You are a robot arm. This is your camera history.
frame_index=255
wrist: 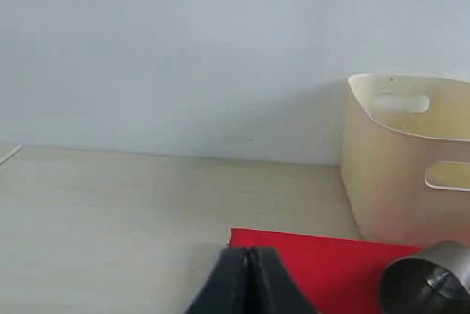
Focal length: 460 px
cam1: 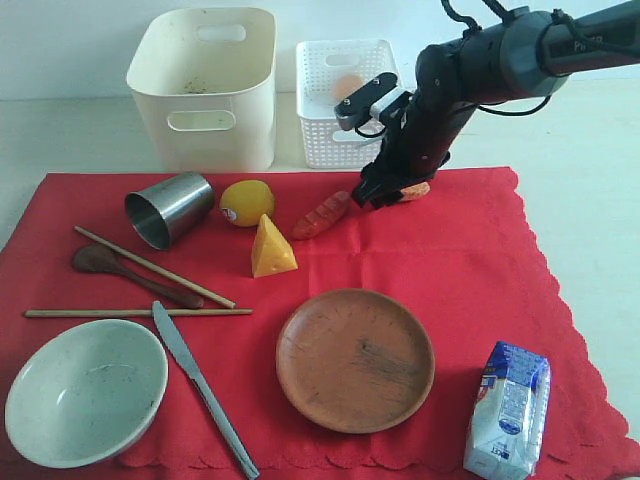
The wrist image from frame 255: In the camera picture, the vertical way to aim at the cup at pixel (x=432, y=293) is down.
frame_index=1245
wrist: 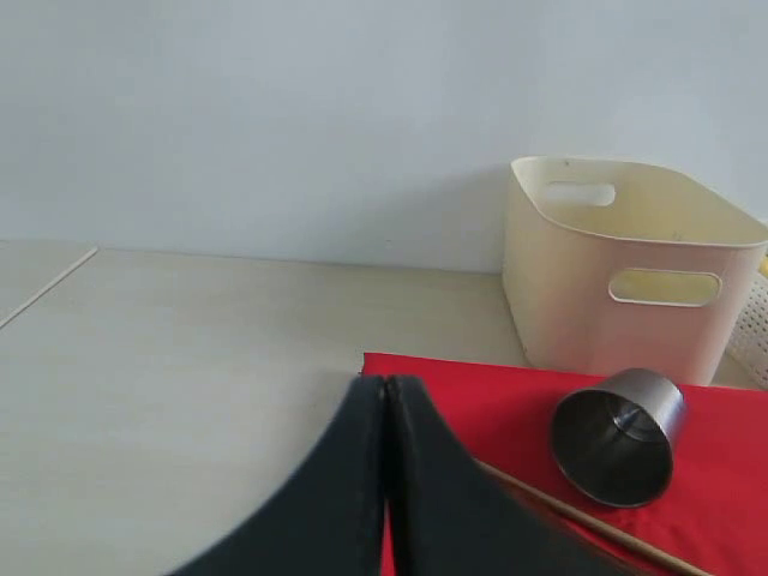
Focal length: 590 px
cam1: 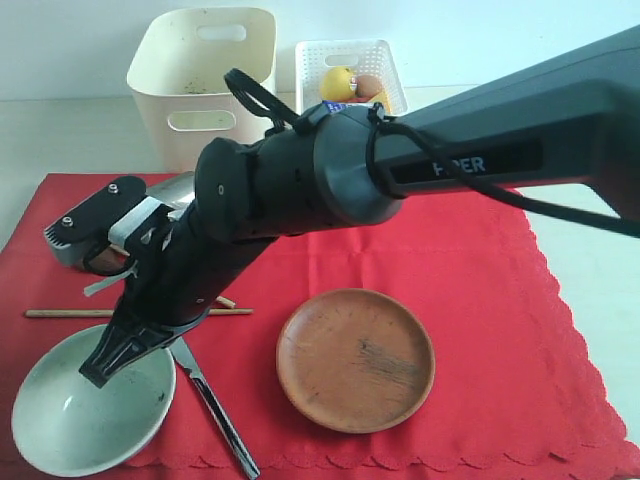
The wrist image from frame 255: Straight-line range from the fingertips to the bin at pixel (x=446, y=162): 14.2 inches.
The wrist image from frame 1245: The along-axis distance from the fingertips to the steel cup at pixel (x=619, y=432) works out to 9.7 inches.
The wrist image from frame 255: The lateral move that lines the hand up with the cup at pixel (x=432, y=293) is 6.4 inches to the right.
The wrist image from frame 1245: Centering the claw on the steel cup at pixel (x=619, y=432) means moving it 6.4 inches to the right and 7.3 inches down.
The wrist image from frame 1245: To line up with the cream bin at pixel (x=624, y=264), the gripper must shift right.
